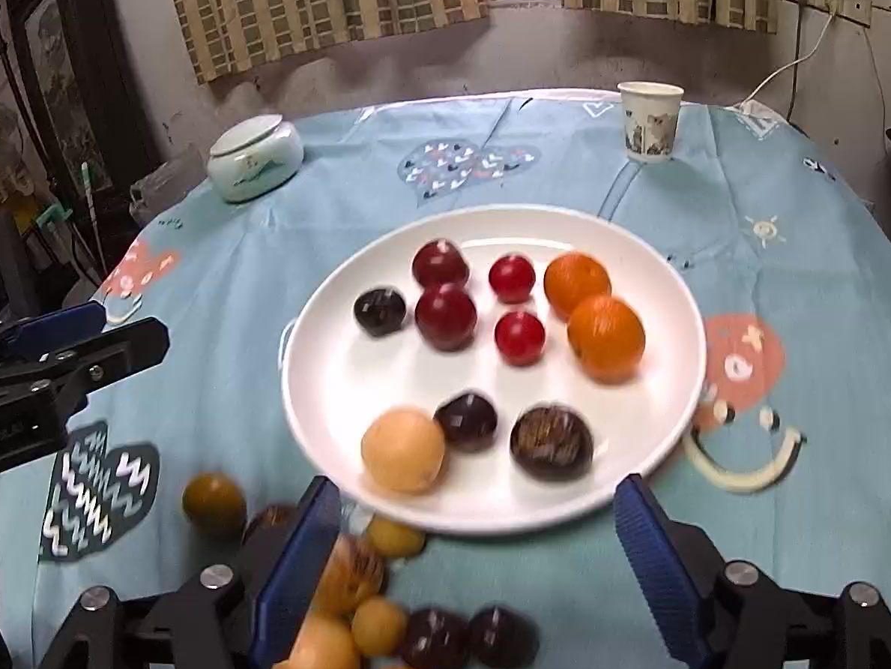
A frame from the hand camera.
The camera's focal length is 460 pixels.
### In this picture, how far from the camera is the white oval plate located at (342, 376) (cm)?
Approximately 29.1 cm.

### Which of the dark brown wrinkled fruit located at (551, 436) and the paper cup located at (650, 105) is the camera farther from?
The more distant is the paper cup.

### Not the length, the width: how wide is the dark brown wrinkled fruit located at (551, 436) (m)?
Maybe 0.041 m.

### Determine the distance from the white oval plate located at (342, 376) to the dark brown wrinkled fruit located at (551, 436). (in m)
Somewhere around 0.146 m.

